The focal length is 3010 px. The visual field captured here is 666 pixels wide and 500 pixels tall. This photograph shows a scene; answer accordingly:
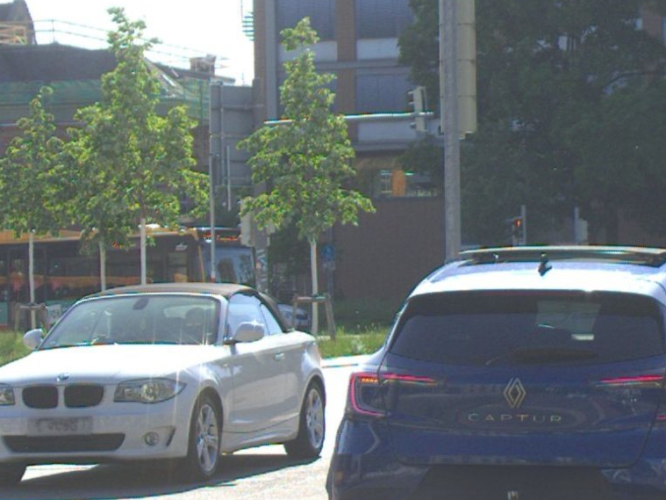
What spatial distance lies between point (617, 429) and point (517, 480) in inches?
17.6

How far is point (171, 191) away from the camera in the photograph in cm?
4999

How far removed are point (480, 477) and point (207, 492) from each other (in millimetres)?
8135

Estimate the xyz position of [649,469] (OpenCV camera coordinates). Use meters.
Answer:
(1.27, 0.87, 12.07)

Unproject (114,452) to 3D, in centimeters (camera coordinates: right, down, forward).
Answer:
(-153, 141, 2105)

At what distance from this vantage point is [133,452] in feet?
69.0

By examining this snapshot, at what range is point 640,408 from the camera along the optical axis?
12110 millimetres

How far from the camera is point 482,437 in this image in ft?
40.1

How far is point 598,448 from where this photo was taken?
39.8 ft

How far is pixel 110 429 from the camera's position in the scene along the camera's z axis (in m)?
21.0

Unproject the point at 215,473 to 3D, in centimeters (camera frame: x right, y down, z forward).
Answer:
(-84, 157, 2133)

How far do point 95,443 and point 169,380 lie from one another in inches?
28.5

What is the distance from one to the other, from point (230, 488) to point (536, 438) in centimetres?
853

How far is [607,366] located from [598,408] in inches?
9.2

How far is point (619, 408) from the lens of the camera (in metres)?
12.1

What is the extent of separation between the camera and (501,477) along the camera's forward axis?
12188 mm

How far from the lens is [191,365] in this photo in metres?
21.3
